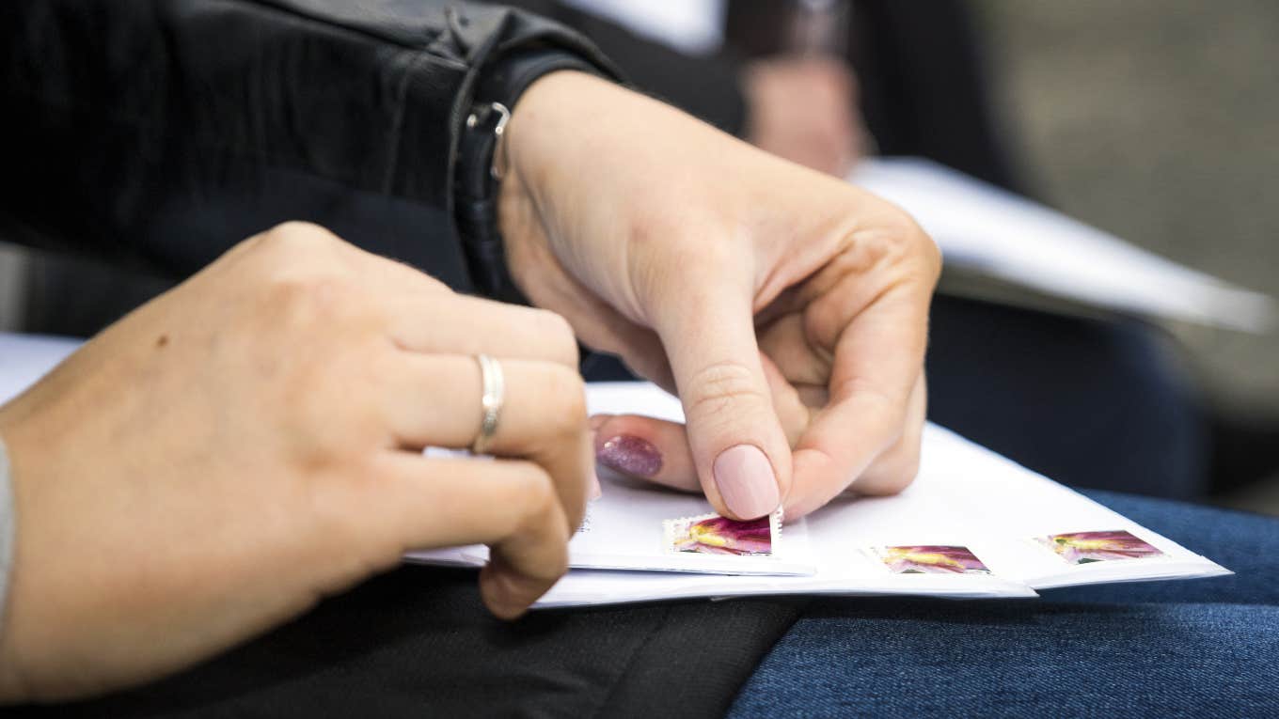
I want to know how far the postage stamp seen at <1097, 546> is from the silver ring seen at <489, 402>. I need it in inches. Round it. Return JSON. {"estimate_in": 5}
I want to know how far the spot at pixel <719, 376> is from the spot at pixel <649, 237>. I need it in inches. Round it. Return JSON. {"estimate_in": 2}
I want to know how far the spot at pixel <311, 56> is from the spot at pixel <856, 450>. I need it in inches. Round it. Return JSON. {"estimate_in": 7}
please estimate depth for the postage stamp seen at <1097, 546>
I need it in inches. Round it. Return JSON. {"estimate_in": 12}
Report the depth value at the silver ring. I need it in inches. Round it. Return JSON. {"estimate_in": 9}
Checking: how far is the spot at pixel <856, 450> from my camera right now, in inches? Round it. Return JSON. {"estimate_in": 12}
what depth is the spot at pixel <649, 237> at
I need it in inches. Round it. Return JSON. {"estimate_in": 13}
